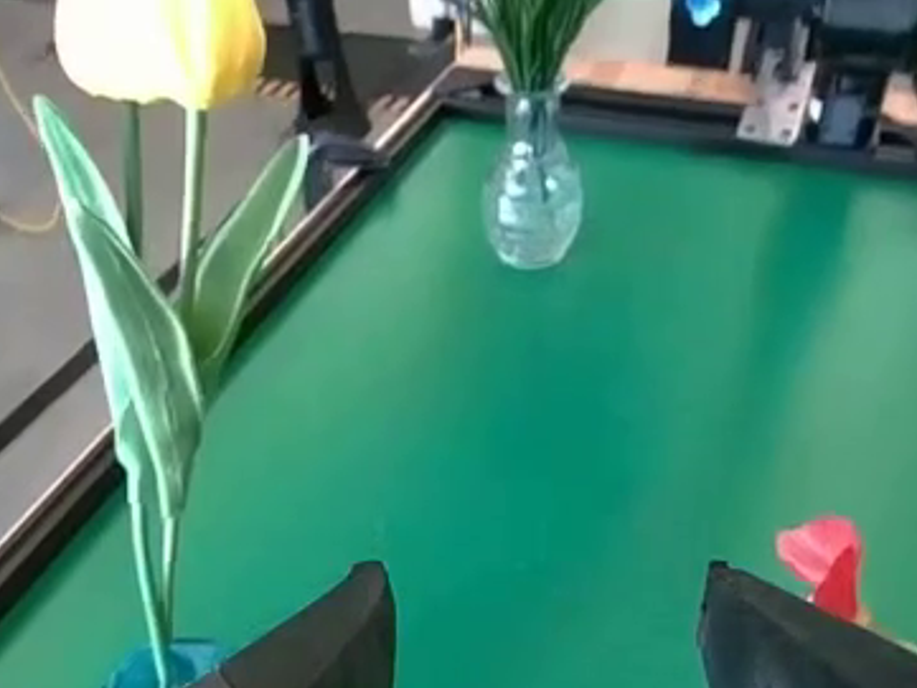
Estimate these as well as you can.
<question>Quick one: gripper-relative move to the yellow flower, all three components? Reply in plain English.</question>
<answer>0.087 metres to the left, 0.081 metres up and 0.116 metres forward to reach the yellow flower.</answer>
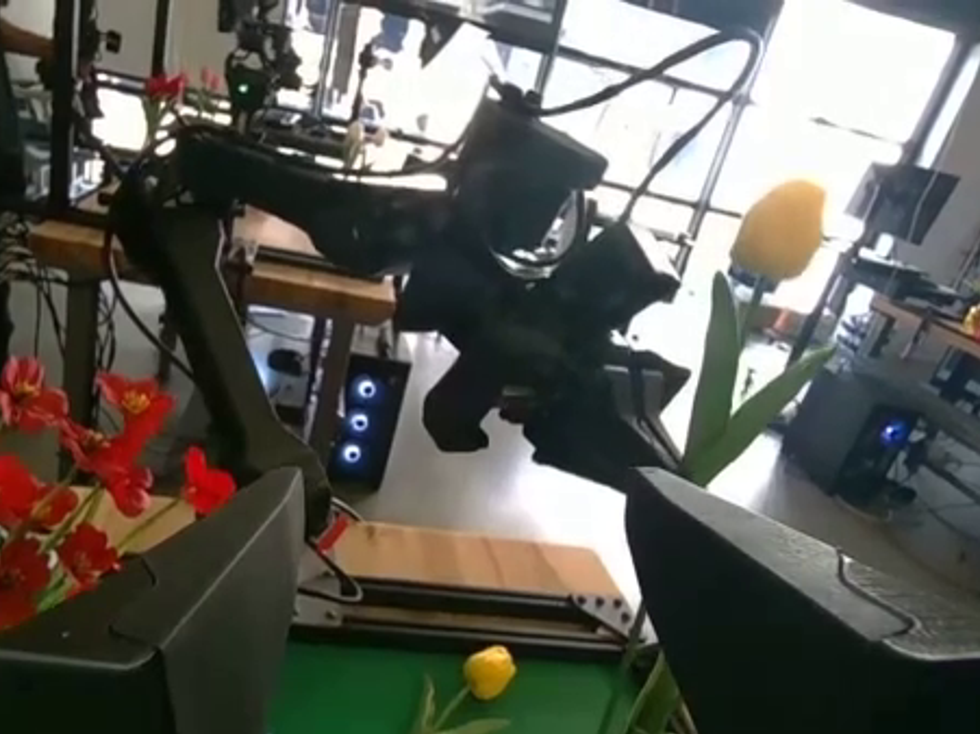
<question>Quick one: gripper-relative move to the yellow flower at (794, 231), all three components? Reply in plain English.</question>
<answer>0.148 metres to the right, 0.012 metres up and 0.202 metres forward to reach the yellow flower at (794, 231).</answer>
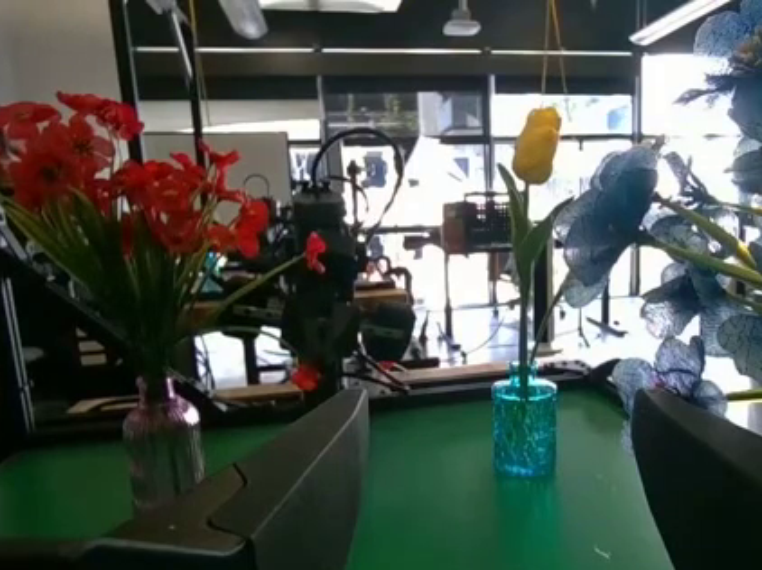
<question>Quick one: gripper-relative move to the yellow flower, all three components? Reply in plain English.</question>
<answer>0.049 metres to the right, 0.022 metres up and 0.371 metres forward to reach the yellow flower.</answer>
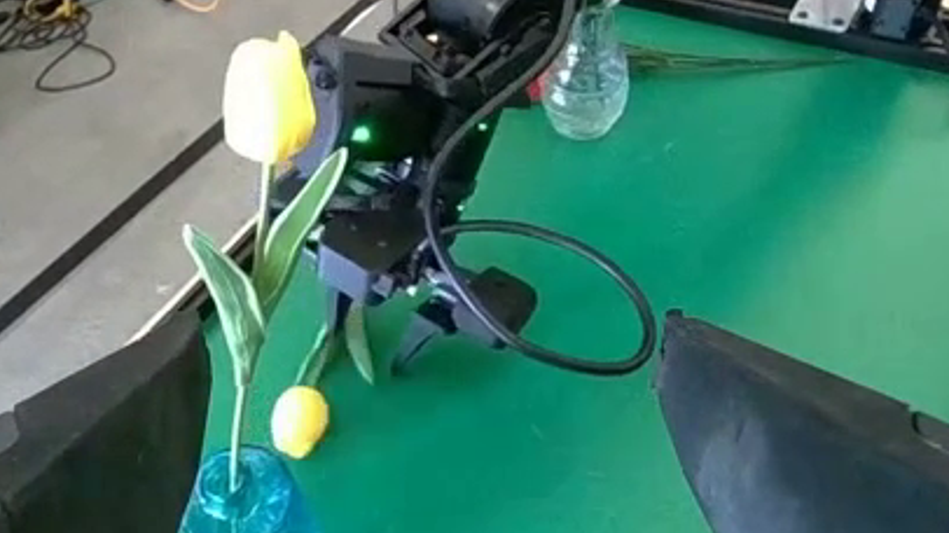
<question>Quick one: gripper-relative move to the yellow flower at (265, 92), all three components? Reply in plain English.</question>
<answer>0.049 metres to the left, 0.003 metres up and 0.178 metres forward to reach the yellow flower at (265, 92).</answer>
